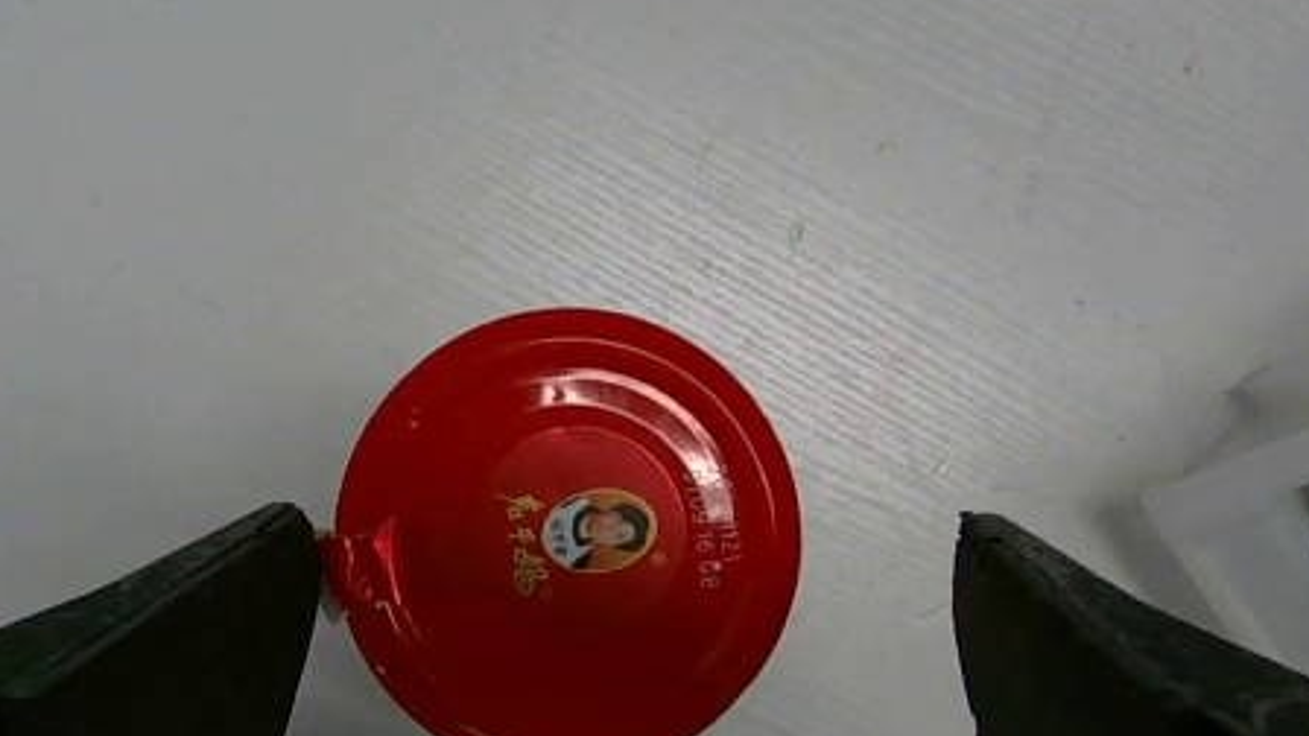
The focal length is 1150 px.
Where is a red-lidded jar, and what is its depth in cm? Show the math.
Location: (568, 541)
Opposite edges: (403, 706), (731, 378)
Size in the image = √((731 - 403)² + (706 - 378)²) = 464 px
True size ≈ 6.3 cm
Depth = focal length · true size / size in the image = 1150 · 6.3 / 464 = 15.6 cm
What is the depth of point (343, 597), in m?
0.152
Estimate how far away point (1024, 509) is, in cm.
30.4
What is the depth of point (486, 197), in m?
0.294
